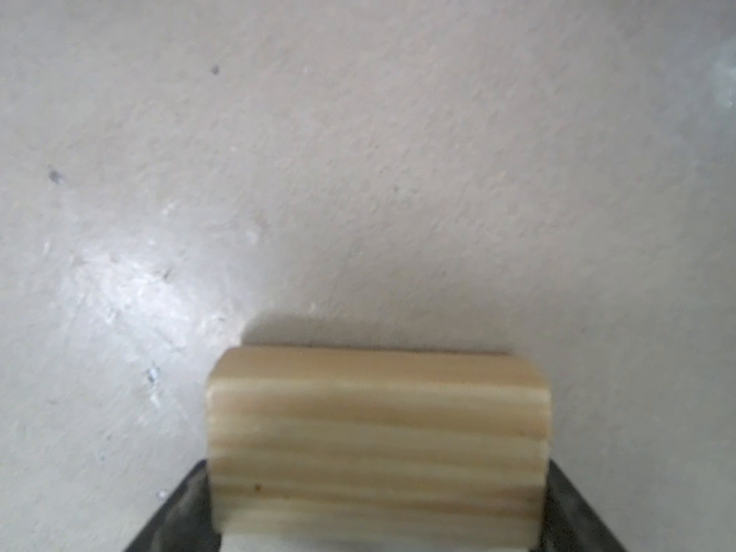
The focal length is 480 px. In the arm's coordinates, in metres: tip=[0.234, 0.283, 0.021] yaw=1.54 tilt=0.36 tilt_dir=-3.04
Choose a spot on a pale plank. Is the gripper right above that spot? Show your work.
Pale plank: at (375, 436)
Going straight down, the gripper lands at: (368, 494)
Error right in the image ≈ 0.001 m
Error up in the image ≈ 0.017 m
Image right, in the arm's axes = (cos(yaw), sin(yaw)) = (cos(1.54), sin(1.54)) = (0.031, 1.000)
Image up, in the arm's axes = (-sin(yaw), cos(yaw)) = (-1.000, 0.031)
Move = error right × image right + error up × image up = 0.001 × (0.031, 1.000) + 0.017 × (-1.000, 0.031) = (-0.017, 0.002) m
Goal = tip + move = (0.234, 0.283) + (-0.017, 0.002) = (0.217, 0.285) m
Distance to move = √((-0.017)² + 0.002²) = 0.017 m
Lined up (within 0.02 m)? 0.017 < 0.02, so yes
